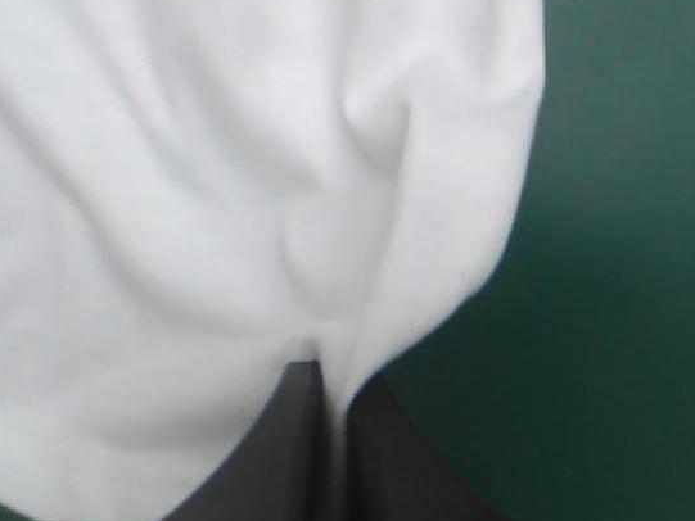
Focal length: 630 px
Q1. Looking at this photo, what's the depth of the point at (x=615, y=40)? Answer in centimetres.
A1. 13.4cm.

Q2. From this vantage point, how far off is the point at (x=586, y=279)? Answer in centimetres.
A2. 15.6cm.

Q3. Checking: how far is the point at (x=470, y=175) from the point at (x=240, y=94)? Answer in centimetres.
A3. 5.5cm.

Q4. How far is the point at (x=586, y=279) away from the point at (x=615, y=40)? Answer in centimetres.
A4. 5.5cm.

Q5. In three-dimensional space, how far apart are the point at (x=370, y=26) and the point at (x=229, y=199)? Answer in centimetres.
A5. 5.2cm.

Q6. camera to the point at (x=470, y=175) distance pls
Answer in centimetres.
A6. 13.5cm.

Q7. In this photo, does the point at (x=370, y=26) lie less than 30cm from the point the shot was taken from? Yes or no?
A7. Yes.

